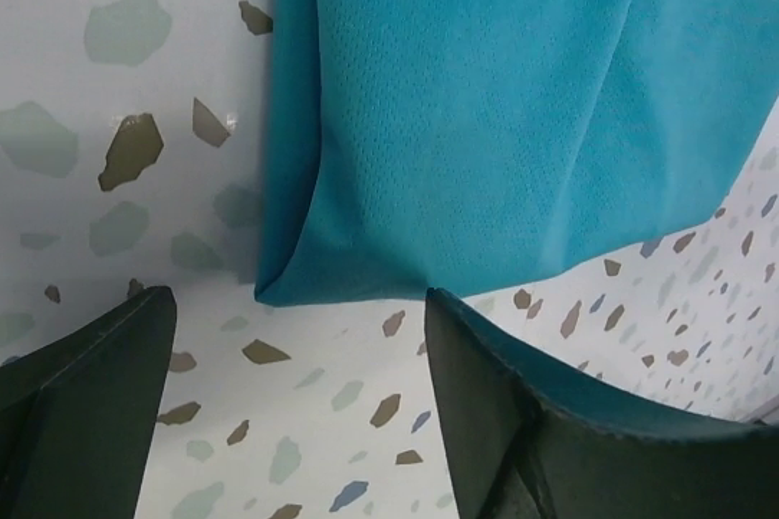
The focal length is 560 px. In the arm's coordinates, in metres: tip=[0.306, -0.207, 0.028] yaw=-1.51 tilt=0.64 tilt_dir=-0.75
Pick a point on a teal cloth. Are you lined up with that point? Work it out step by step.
Teal cloth: at (525, 71)
Where the gripper would land if lowered vertically: (283, 282)
Gap right in the image ≈ 0.066 m
Gap up in the image ≈ 0.055 m
Image right, in the arm's axes = (cos(yaw), sin(yaw)) = (cos(-1.51), sin(-1.51)) = (0.061, -0.998)
Image up, in the arm's axes = (-sin(yaw), cos(yaw)) = (0.998, 0.061)
Move = gap right · image right + gap up · image up = 0.066 · (0.061, -0.998) + 0.055 · (0.998, 0.061) = (0.059, -0.063) m
Target = tip + move = (0.306, -0.207) + (0.059, -0.063) = (0.365, -0.270) m
Distance to move = √(0.059² + (-0.063)²) = 0.086 m
Lined up (within 0.02 m)? 0.086 ≥ 0.02, so no
